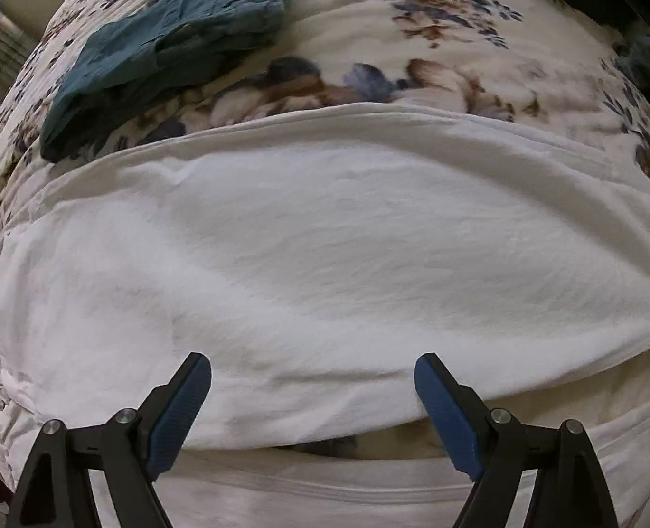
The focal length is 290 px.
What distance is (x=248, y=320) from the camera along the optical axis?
15.5cm

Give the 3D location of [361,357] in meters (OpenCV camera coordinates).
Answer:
(0.019, 0.047, 0.142)

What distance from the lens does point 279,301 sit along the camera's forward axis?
155 millimetres

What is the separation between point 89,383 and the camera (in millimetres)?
157

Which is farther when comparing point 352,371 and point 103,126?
point 103,126

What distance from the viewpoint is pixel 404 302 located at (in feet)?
0.48

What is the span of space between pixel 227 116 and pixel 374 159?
0.11 meters

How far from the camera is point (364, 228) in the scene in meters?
0.16

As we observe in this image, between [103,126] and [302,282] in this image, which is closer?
[302,282]

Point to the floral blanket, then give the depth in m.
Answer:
(427, 46), 0.177 m

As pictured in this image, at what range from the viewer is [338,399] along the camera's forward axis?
13.7cm

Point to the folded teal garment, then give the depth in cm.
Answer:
(167, 51), 15.2 cm

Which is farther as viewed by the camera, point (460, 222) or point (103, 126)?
point (103, 126)

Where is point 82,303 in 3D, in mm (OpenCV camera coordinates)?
(-190, 29, 169)

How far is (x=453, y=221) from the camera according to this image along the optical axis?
0.15 m

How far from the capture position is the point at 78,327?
167 millimetres

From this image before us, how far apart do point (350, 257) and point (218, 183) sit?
0.314 ft

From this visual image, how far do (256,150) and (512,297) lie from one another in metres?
0.18

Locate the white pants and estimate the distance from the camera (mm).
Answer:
[310, 255], 157 mm

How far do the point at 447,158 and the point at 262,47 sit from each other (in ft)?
0.57
